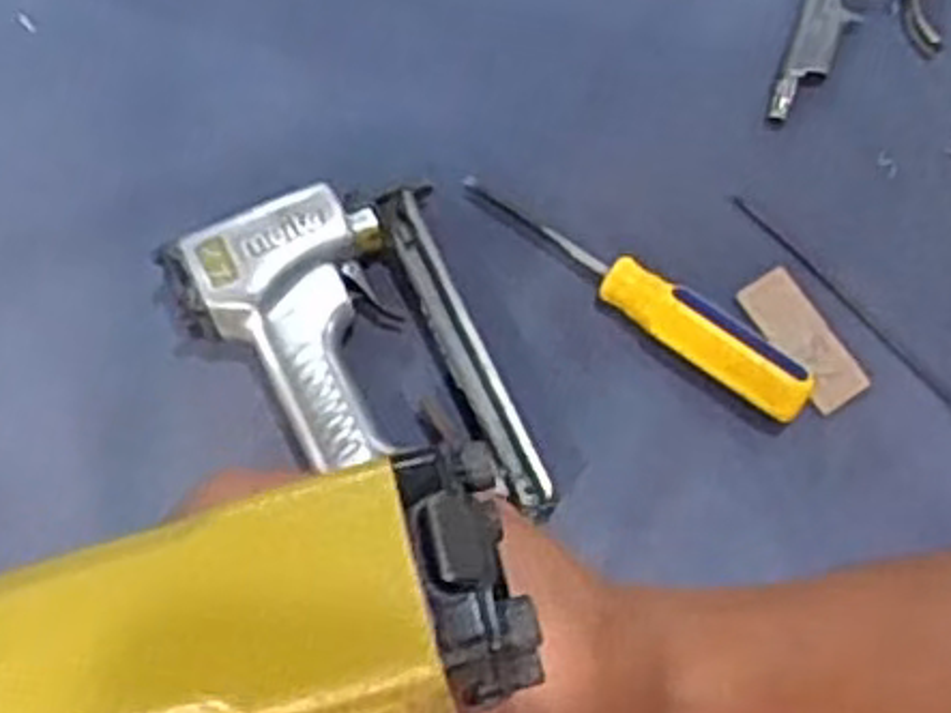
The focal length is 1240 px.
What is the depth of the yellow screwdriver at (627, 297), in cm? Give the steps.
Edge pixels: (473, 181), (808, 406)
Real size parallel to the image plane ≈ 20.1 cm
Size in the image = √((808 - 473)² + (406 - 181)²) = 404 px
Distance = focal length × real size / size in the image = 1240 × 20.1 / 404 = 61.7 cm
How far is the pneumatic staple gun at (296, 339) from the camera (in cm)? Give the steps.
Edge pixels: (404, 186), (545, 519)
Real size parallel to the image plane ≈ 17.7 cm
Size in the image = √((545 - 404)² + (519 - 186)²) = 362 px
Distance = focal length × real size / size in the image = 1240 × 17.7 / 362 = 60.6 cm
